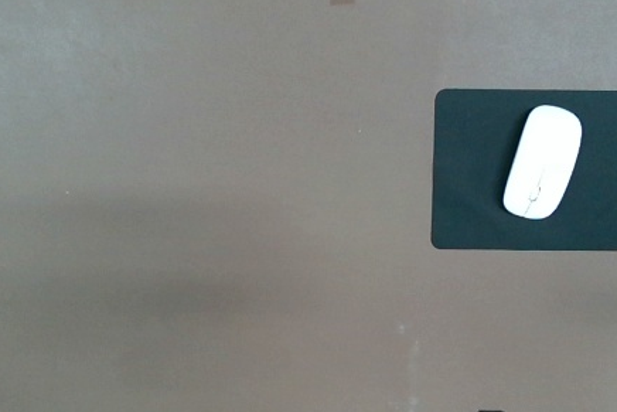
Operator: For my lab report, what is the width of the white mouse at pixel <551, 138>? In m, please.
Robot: Around 0.059 m across.
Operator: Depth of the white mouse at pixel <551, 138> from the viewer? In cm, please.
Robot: It's 52.8 cm away.
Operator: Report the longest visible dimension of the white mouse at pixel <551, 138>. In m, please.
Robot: It's 0.111 m long.
